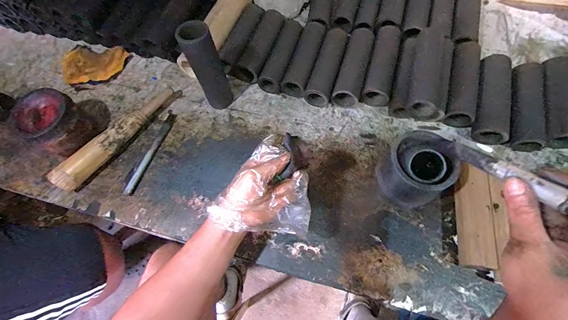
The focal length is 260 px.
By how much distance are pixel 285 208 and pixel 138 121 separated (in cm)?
37.6

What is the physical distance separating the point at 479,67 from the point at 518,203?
41.7cm

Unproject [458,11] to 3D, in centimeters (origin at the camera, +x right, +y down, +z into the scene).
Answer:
(39.7, -33.8, 60.0)

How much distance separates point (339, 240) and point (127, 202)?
0.399 m

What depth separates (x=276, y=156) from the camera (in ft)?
1.266

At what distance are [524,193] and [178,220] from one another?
0.486 m

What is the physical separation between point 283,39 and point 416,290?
22.28 inches

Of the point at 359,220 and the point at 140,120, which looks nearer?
the point at 359,220

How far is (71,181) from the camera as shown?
48.6 centimetres

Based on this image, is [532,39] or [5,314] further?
[532,39]

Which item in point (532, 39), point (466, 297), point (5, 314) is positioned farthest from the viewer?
point (532, 39)

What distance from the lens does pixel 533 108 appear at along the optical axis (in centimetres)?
49.7

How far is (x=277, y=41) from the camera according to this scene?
2.004ft

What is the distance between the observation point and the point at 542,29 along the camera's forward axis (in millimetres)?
598

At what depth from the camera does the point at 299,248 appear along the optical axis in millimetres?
461

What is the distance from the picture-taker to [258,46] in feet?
1.974

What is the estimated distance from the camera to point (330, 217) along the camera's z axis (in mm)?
483

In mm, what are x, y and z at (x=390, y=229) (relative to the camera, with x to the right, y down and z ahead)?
(191, 124, 471)

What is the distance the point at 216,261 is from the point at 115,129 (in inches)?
13.57

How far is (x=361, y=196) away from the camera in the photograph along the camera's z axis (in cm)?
49.5

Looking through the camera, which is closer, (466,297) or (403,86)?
(466,297)

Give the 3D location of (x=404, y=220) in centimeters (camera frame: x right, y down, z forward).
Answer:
(21.8, 10.9, 47.6)

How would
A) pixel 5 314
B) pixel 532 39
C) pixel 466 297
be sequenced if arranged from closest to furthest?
1. pixel 466 297
2. pixel 5 314
3. pixel 532 39
